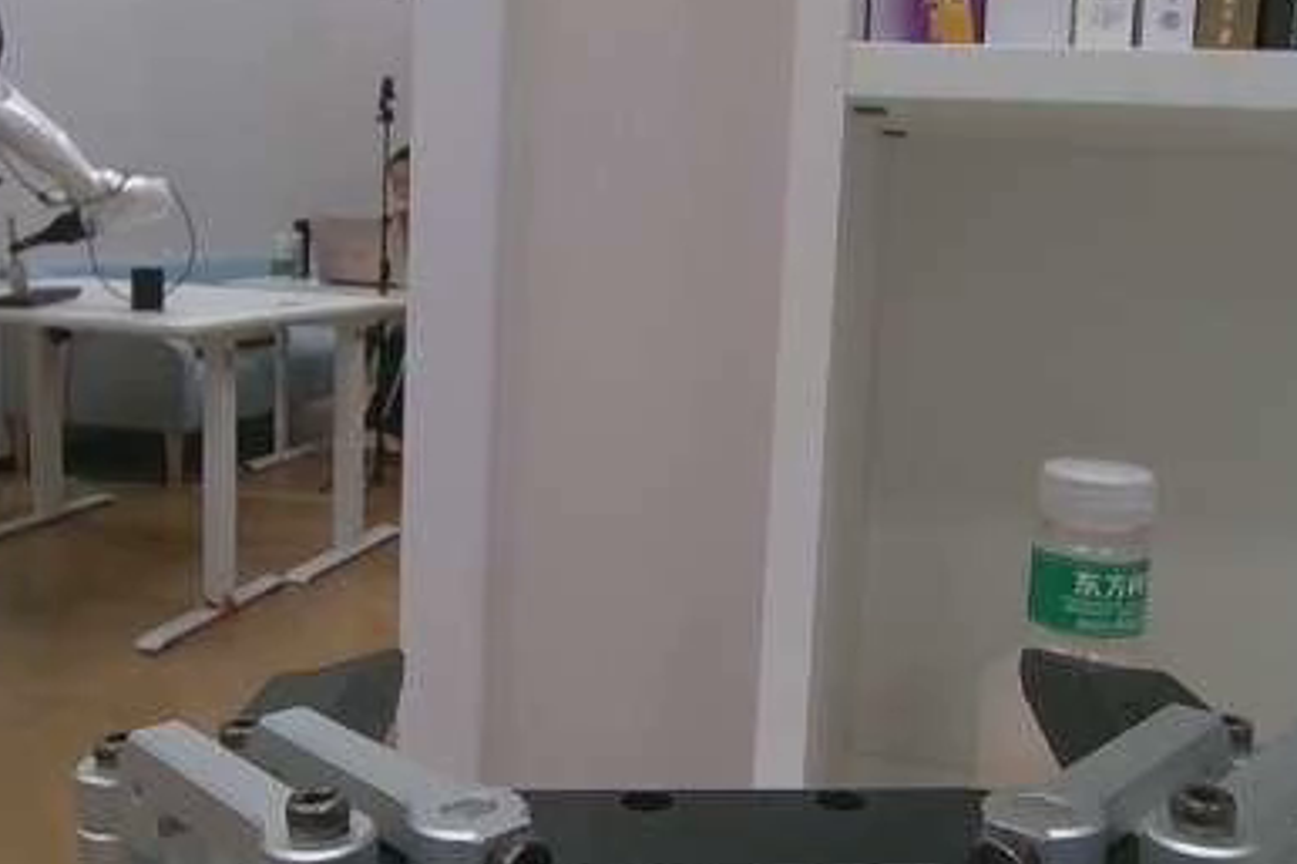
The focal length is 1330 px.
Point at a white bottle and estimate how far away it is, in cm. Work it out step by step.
Location: (1086, 596)
Edges: (1025, 613), (1148, 649)
Apparent size = √((1148 − 1025)² + (649 − 613)²) = 128 px
Physical size ≈ 4.4 cm
Distance from the camera = focal length × physical size ÷ apparent size = 1330 × 4.4 ÷ 128 = 45.7 cm
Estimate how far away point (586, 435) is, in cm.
74.6
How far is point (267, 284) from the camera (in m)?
4.17
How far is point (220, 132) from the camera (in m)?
5.56
